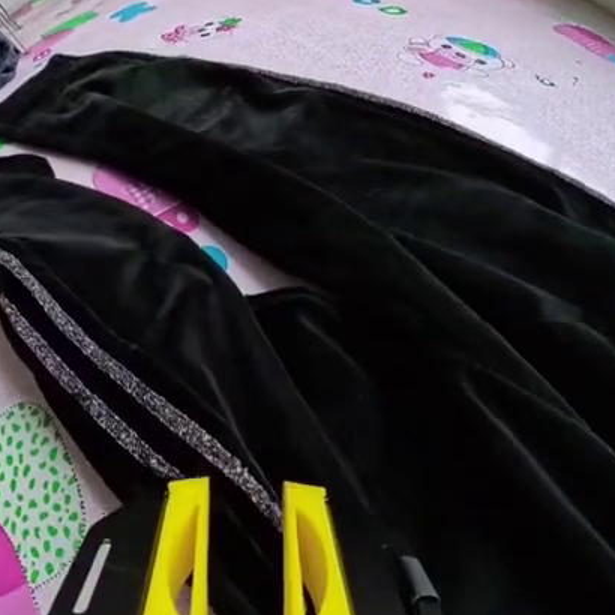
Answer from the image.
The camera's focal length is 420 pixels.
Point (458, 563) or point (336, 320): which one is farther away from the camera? Point (336, 320)
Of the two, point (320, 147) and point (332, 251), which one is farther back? Point (320, 147)
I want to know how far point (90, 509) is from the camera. 0.288 metres
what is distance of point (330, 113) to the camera 0.546 metres
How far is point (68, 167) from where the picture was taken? 0.557 metres
